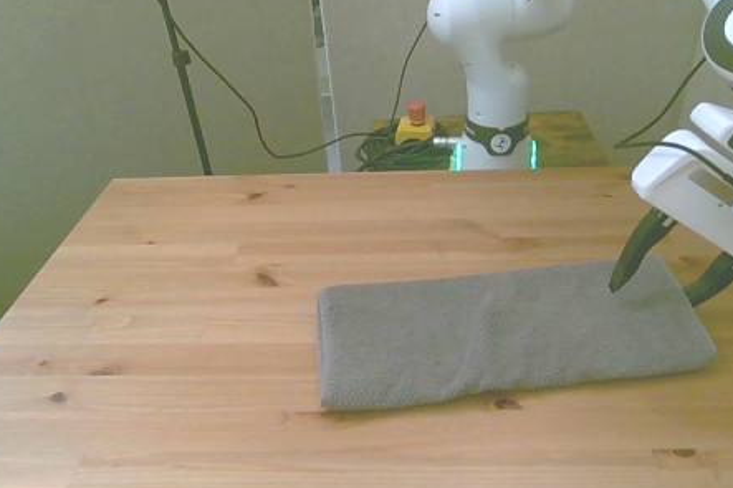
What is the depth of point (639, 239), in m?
0.64
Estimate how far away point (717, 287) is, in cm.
66.2
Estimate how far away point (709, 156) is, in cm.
58.2
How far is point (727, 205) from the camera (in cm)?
61.1
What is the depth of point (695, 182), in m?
0.60
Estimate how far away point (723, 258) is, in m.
0.66
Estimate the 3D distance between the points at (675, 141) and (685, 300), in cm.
18.5
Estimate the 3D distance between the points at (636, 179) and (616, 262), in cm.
9.6
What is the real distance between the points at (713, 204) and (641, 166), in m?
0.08
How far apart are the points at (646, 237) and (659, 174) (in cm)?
7.2
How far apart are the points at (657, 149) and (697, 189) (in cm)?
5.2
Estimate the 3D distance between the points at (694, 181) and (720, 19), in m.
0.15
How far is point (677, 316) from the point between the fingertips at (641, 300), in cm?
4.1
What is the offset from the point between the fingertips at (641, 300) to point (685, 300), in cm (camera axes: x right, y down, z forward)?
4.7, 0.0, -0.1
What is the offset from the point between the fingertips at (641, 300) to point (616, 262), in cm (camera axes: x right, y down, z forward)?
-3.2, -4.1, -1.6
